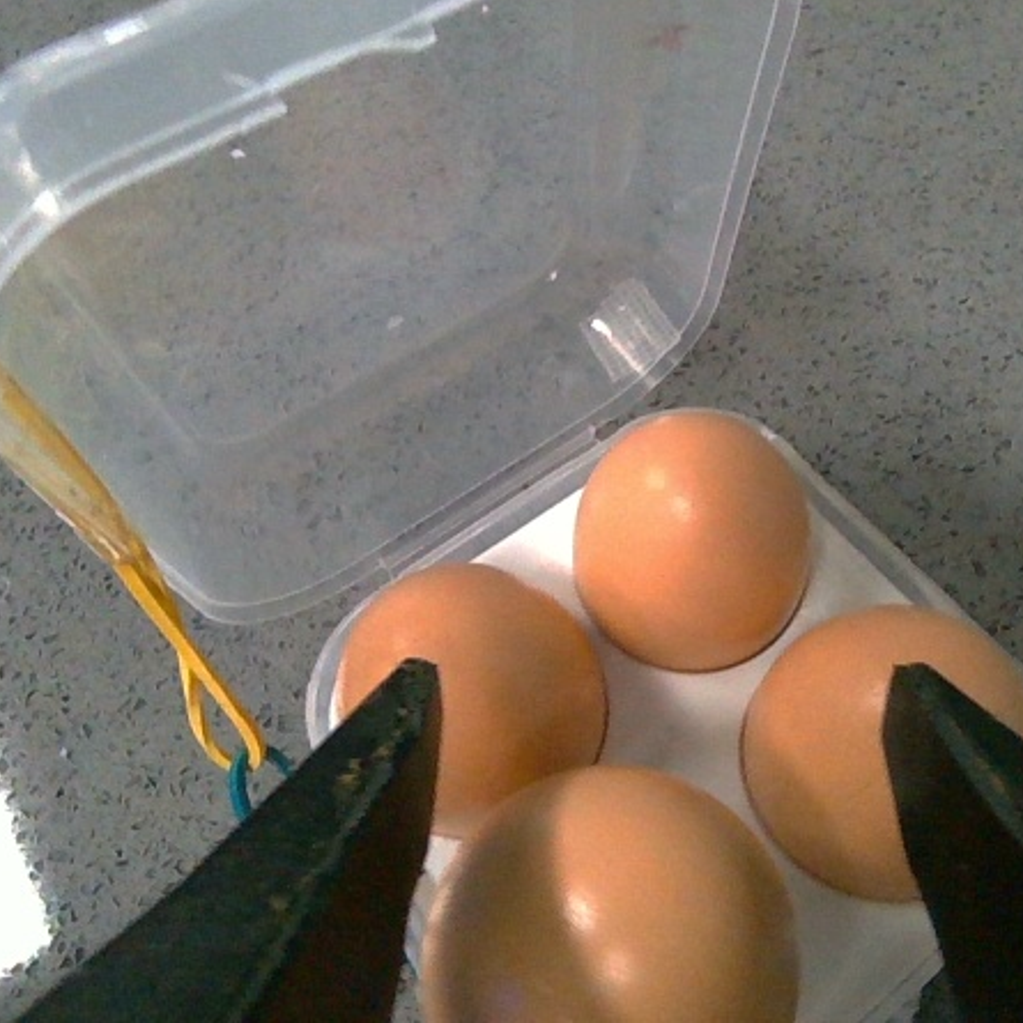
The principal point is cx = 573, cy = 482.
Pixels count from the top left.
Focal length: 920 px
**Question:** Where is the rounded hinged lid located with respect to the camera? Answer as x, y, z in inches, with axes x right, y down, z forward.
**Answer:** (-2.4, -1.8, 9.5)

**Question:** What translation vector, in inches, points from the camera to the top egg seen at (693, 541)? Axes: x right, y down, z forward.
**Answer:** (0.7, 0.4, 5.7)

